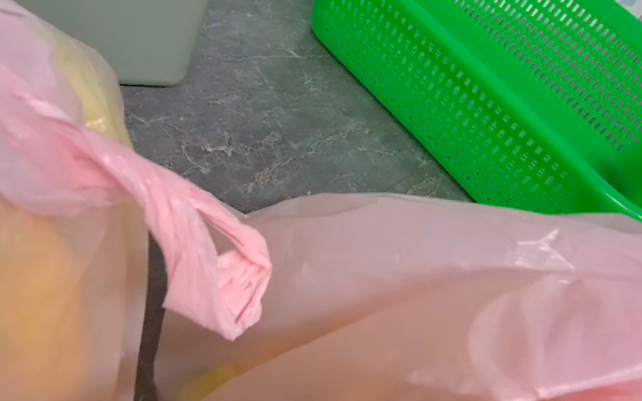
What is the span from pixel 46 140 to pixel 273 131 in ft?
0.975

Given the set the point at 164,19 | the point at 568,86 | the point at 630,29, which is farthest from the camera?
the point at 568,86

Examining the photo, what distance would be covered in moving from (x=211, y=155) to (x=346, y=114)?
0.134m

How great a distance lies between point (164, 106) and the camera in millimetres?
361

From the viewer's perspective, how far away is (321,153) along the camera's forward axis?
39.6 centimetres

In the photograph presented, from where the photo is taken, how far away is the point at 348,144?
41.4 cm

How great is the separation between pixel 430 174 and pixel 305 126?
0.111 metres

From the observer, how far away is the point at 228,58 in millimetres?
422

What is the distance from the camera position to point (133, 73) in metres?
0.343

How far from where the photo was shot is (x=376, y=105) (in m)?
0.461

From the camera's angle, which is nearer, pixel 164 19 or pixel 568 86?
pixel 164 19

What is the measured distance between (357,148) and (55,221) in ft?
1.087

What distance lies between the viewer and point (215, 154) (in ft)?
1.158

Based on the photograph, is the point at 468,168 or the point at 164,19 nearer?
the point at 164,19

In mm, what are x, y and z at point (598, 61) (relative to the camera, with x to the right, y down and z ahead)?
(271, -126, 536)

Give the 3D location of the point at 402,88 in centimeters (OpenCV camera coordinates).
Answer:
(6.4, -8.3, 42.5)

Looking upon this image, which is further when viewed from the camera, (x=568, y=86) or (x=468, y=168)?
(x=568, y=86)

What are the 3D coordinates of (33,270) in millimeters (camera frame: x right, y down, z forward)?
(-56, 13, 94)

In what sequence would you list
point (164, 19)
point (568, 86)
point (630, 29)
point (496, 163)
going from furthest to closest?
point (568, 86), point (630, 29), point (496, 163), point (164, 19)

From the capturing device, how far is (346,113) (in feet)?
1.433

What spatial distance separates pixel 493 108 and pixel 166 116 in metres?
0.224

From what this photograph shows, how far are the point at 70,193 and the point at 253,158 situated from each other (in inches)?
10.65

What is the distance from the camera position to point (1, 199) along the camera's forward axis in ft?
0.293
